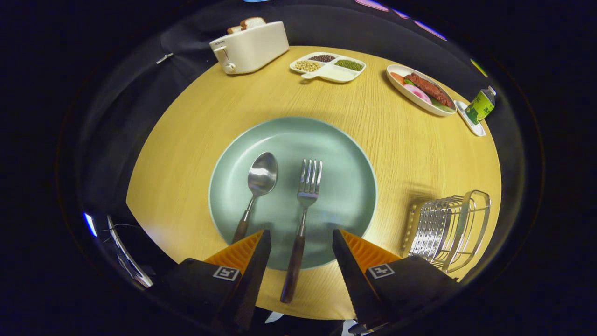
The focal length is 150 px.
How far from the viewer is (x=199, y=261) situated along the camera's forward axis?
6.6cm

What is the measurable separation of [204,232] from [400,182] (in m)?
0.30

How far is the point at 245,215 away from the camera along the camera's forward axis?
0.550ft

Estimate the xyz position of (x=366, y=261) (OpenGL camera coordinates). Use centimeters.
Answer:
(4.4, -6.9, -8.1)

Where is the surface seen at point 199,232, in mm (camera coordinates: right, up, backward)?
(-162, -106, -183)

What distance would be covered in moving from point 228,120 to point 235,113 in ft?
0.07

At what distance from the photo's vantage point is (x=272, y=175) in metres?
0.19

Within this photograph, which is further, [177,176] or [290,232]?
[177,176]

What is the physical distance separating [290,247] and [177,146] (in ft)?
1.02

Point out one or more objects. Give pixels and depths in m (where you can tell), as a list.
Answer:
- green bottle (480,106)
- round pale green plate (345,154): 0.190 m
- fork (305,205): 0.176 m
- round wooden table (185,140): 0.240 m
- wire cutlery holder (447,229)
- spoon (258,188): 0.185 m

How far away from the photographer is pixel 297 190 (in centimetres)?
18.5

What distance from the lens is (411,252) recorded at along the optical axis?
127 mm

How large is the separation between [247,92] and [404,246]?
41.4 cm

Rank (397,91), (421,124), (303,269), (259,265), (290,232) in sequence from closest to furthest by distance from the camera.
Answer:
(259,265) → (303,269) → (290,232) → (421,124) → (397,91)

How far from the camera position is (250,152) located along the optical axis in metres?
0.20

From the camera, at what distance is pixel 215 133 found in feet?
0.77

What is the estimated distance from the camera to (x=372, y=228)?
16.7cm

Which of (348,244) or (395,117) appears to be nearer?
(348,244)
